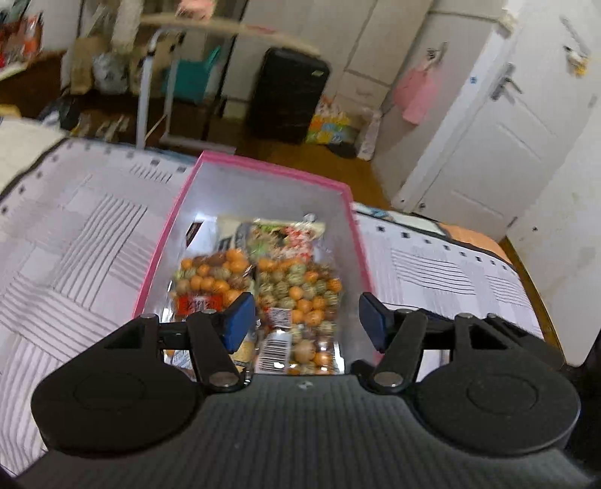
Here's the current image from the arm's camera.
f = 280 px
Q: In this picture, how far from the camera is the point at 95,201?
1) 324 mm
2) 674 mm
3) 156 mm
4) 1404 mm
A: 1
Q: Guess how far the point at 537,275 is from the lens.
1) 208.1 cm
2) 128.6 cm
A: 2
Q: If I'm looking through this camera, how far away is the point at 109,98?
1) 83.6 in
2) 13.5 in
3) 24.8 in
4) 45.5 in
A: 4
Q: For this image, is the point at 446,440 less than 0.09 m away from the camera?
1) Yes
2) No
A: 1
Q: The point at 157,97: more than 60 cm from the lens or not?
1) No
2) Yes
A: 2
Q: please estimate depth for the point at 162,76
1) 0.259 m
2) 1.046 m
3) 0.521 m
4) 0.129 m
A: 2
